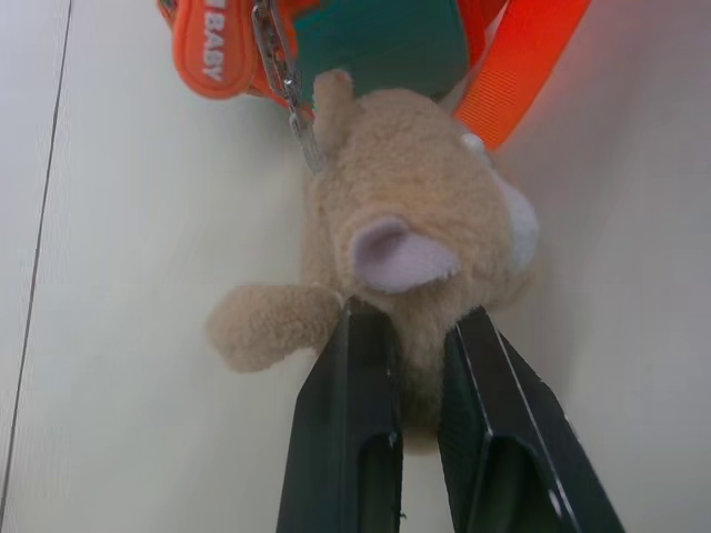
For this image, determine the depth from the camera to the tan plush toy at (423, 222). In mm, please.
I'd estimate 76 millimetres.
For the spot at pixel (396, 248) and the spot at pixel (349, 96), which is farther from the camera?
The spot at pixel (349, 96), it's more distant.
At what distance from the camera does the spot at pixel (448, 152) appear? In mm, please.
86 millimetres, roughly.
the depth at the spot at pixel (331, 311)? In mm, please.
Close to 87 millimetres.
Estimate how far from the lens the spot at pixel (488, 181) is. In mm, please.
Somewhere near 85 millimetres.
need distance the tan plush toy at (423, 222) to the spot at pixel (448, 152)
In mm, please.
I get 19 millimetres.
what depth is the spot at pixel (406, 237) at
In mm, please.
The depth is 75 millimetres.
